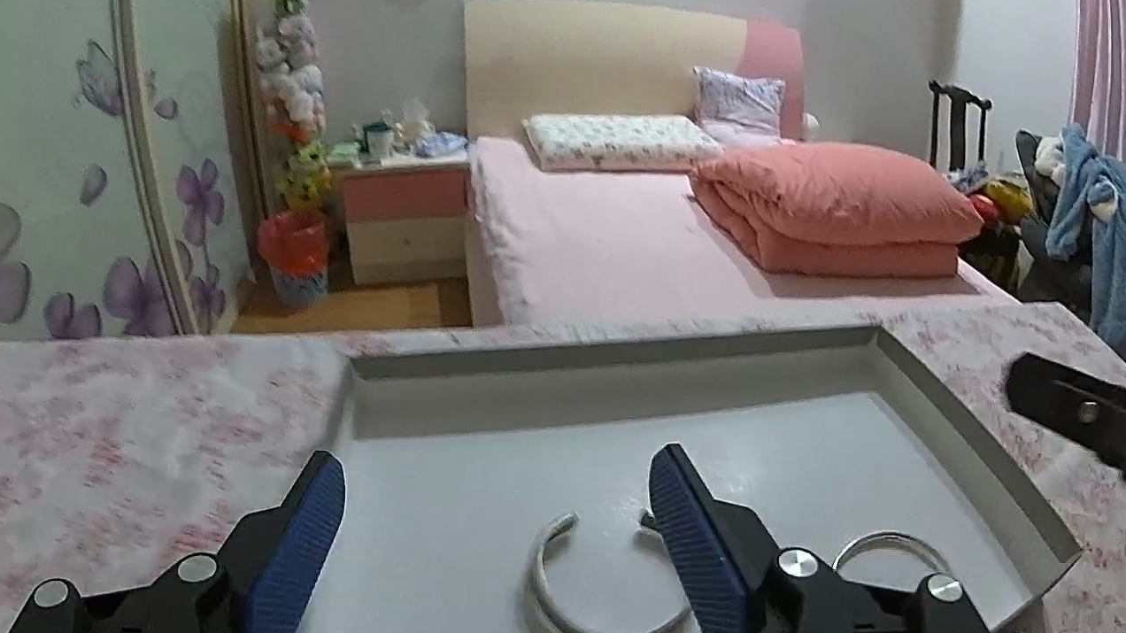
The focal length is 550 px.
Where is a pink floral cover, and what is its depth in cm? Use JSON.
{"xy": [93, 462], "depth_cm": 23.2}
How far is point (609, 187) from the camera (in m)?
1.567
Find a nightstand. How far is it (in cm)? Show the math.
Pixel: (403, 206)
Edges: (400, 157), (408, 281)
Apparent size = √((408 - 400)² + (281 - 157)²) = 124 px
True size ≈ 45.3 cm
Distance = focal length × true size / apparent size = 550 × 45.3 / 124 = 200.9 cm
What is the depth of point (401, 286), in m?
1.987
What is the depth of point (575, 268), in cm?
112.4
